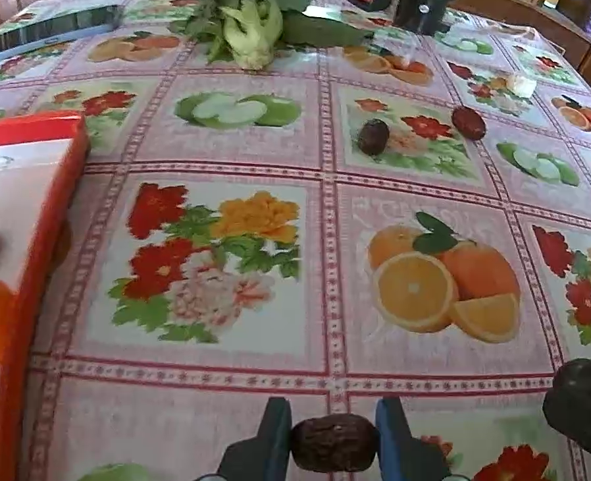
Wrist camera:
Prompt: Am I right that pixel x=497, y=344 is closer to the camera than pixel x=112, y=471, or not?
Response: No

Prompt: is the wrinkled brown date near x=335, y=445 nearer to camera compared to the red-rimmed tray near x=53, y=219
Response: Yes

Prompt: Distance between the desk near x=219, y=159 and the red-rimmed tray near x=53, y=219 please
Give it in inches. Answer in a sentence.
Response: The red-rimmed tray near x=53, y=219 lies at a distance from the desk near x=219, y=159 of about 4.0 inches.

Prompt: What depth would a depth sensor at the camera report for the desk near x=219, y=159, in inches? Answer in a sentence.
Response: In camera coordinates, the desk near x=219, y=159 has a depth of 9.2 inches.

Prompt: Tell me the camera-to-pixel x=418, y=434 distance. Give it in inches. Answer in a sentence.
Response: From the viewpoint of this photo, pixel x=418, y=434 is 5.7 inches away.

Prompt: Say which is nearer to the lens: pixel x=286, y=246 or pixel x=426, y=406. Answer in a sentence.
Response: Of pixel x=286, y=246 and pixel x=426, y=406, the one in front from the camera's view is pixel x=426, y=406.

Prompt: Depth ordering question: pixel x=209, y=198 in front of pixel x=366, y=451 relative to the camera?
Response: No

